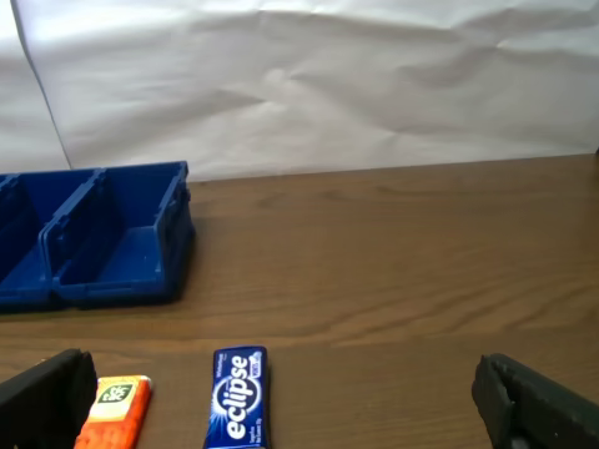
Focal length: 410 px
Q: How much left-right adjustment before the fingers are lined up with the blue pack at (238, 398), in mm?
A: That's 34 millimetres left.
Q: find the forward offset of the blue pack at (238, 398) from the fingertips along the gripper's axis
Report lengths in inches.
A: 4.1 inches ahead.
